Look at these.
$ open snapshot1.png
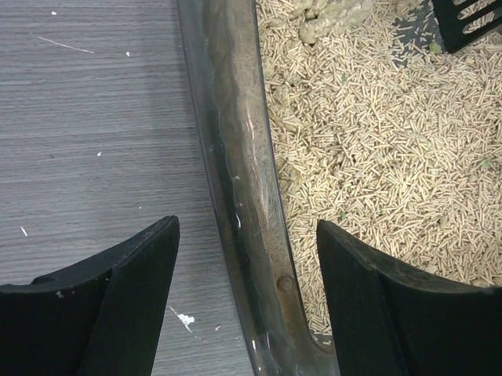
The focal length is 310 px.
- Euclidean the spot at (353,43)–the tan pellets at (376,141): 6.8 centimetres.
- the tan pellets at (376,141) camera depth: 20.3 centimetres.
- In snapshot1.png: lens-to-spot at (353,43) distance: 20.4 centimetres.
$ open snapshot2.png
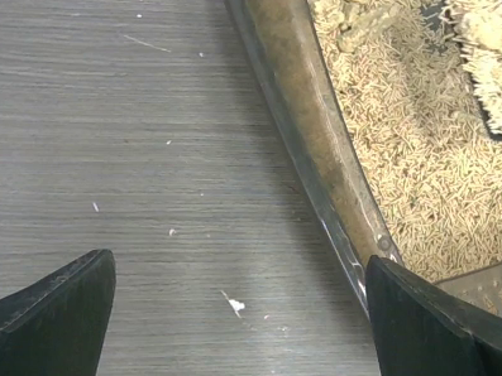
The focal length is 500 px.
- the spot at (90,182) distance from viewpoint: 34.9 centimetres.
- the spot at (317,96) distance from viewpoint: 28.0 centimetres.
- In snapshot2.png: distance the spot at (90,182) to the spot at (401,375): 28.3 centimetres.
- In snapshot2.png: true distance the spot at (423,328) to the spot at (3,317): 8.2 centimetres.
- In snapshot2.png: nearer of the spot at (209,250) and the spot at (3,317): The spot at (3,317).
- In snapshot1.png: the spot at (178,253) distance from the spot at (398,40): 21.7 centimetres.
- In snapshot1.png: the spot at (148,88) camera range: 21.0 centimetres.
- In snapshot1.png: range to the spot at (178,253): 20.7 centimetres.
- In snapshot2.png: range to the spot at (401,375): 11.3 centimetres.
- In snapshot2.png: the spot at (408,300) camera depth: 10.9 centimetres.
